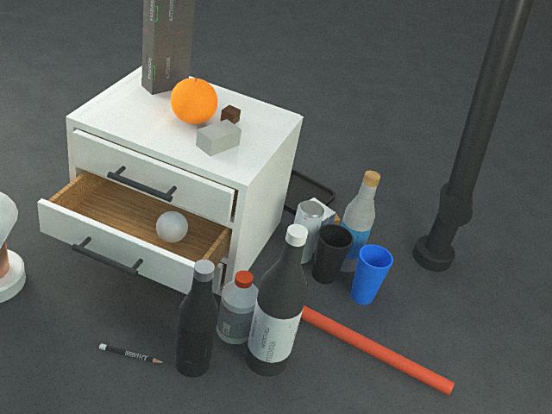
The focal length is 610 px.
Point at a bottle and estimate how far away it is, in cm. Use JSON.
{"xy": [360, 218], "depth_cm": 117.8}
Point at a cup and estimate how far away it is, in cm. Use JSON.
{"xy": [370, 274], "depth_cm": 113.9}
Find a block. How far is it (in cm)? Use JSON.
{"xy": [218, 137], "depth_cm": 102.3}
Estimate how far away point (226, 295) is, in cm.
102.5
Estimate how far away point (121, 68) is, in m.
1.781
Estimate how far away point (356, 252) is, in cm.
123.2
